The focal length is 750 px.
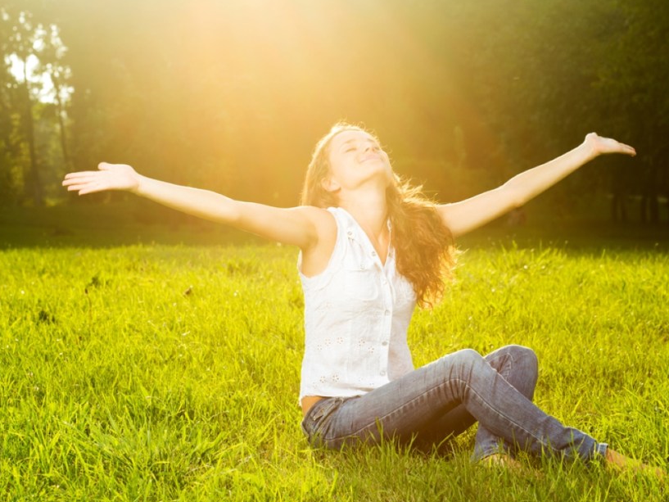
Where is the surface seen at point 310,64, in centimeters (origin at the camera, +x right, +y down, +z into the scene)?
(-107, -844, 3385)

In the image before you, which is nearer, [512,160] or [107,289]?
[107,289]

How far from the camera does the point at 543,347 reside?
6316mm

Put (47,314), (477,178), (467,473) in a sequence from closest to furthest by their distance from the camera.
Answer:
(467,473)
(47,314)
(477,178)

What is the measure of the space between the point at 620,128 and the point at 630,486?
28.0m

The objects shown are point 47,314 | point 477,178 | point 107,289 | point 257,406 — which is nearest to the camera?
point 257,406

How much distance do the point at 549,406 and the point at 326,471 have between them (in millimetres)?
1972

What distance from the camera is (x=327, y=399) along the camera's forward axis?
405cm

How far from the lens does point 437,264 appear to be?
4.57 meters

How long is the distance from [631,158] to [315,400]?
3230cm

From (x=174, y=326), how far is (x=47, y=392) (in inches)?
82.7

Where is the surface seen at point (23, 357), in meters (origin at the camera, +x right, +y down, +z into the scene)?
(-2.35, 0.80, 5.69)

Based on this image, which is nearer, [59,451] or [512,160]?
[59,451]

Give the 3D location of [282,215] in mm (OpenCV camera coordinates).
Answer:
(-272, -183, 3896)

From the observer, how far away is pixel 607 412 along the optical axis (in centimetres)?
492

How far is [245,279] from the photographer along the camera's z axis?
9.63 m

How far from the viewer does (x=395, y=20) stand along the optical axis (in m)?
36.1

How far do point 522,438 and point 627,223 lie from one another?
145 feet

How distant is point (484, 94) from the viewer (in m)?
34.3

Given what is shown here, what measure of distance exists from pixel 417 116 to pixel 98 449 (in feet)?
115

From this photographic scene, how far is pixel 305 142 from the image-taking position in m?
33.5

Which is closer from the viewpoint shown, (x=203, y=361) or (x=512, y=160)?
(x=203, y=361)

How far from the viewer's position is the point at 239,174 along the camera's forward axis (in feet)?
106
